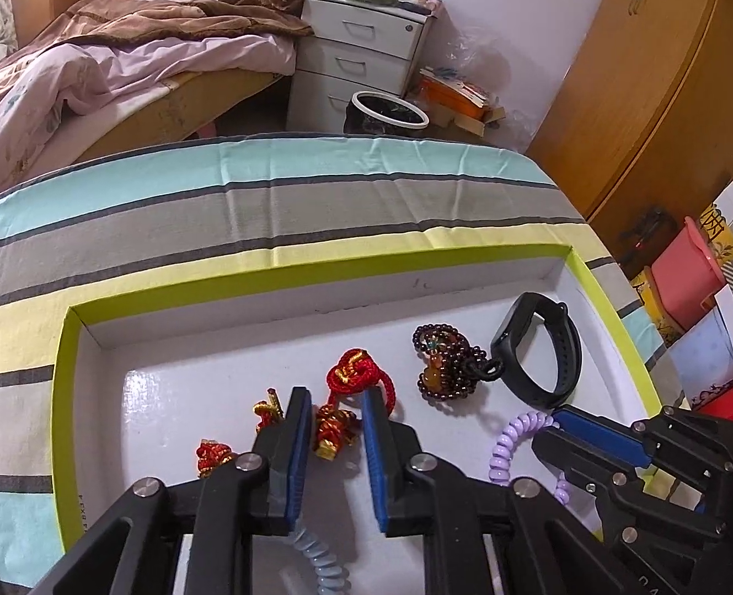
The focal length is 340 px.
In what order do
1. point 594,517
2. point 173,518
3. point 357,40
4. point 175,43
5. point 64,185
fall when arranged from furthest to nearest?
point 357,40
point 175,43
point 64,185
point 594,517
point 173,518

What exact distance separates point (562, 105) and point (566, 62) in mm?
246

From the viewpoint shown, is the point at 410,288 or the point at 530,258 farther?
the point at 530,258

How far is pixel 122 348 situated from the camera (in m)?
0.115

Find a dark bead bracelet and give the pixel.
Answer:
(446, 365)

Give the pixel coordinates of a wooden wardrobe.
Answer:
(647, 89)

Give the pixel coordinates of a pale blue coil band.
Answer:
(327, 580)

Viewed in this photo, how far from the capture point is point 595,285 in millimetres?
183

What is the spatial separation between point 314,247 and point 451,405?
10.7 cm

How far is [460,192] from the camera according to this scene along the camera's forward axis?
0.820ft

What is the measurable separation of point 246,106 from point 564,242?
4.194 feet

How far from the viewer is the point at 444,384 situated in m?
0.134

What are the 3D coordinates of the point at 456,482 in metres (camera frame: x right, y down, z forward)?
(0.022, 0.043, 0.069)

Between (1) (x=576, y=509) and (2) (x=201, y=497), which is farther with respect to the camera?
(1) (x=576, y=509)

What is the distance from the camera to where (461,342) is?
0.456ft

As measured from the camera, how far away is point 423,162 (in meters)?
0.261

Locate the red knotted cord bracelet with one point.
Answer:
[358,373]

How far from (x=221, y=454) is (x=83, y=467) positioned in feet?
0.177

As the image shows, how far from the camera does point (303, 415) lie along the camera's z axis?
0.097 metres

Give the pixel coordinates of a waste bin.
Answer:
(388, 114)

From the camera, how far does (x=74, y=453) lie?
0.073 metres

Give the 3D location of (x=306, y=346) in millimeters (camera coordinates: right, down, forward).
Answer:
(-26, 21, 143)

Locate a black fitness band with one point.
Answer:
(542, 359)
